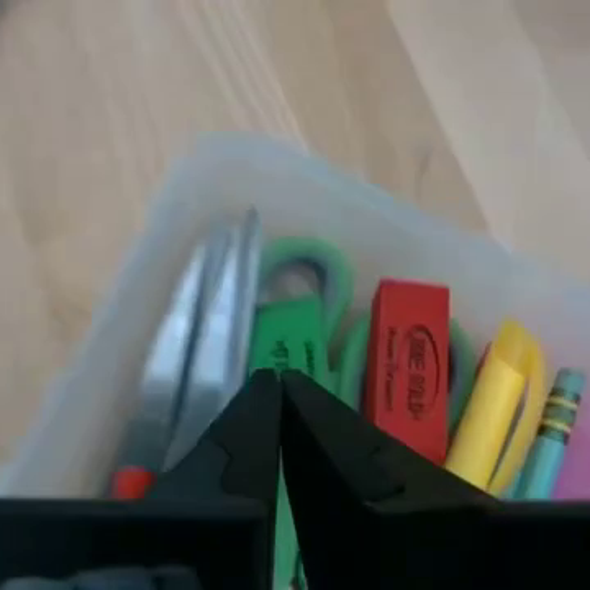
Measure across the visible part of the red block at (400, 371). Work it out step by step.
Real size: about 2.2 cm
Edges: (367, 370), (448, 373)
Size in pixels = sqrt((448 - 367)^2 + (373 - 370)^2) = 81 px
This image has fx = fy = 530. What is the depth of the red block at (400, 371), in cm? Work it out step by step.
Depth = focal length * real size / size in pixels = 530 * 2.2 / 81 = 14.4 cm
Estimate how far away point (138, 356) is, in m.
0.153
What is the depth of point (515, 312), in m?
0.169
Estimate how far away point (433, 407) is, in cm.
13.8
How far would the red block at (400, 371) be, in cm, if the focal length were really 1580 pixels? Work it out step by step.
Depth = focal length * real size / size in pixels = 1580 * 2.2 / 81 = 42.9 cm
